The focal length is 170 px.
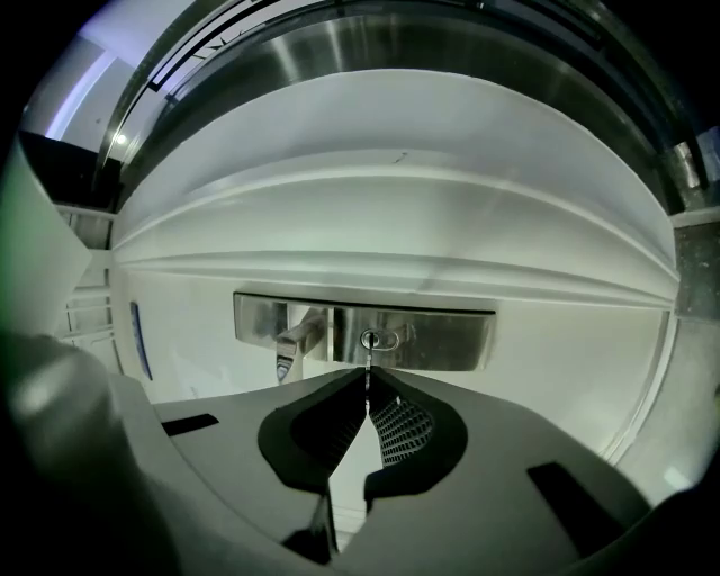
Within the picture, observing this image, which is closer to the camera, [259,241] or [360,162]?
[360,162]

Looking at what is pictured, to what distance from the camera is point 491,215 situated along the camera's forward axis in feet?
0.361

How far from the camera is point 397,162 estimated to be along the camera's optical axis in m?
0.111

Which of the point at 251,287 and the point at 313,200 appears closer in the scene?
the point at 313,200

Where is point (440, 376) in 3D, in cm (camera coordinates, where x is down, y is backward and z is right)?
(10.0, -16.7, 8.6)

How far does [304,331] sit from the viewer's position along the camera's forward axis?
0.515ft

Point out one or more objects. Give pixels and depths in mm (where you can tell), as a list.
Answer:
- thin silver key [369, 366]
- keyhole [370, 339]: 174 mm
- brushed steel lock plate [450, 338]: 160 mm

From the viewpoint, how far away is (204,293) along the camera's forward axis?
8.77 inches

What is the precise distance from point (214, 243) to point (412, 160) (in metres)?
0.229

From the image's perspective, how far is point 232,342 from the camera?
8.53 inches

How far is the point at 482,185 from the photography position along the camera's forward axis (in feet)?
0.340

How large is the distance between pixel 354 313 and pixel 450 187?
5.61 inches

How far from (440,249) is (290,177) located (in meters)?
0.142

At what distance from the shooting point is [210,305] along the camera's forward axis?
22.1 cm

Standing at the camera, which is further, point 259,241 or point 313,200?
point 259,241

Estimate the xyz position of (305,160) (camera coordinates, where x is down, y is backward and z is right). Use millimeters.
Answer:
(-111, -124, -50)

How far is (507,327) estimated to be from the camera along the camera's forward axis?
0.152m

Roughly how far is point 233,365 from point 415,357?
0.899ft
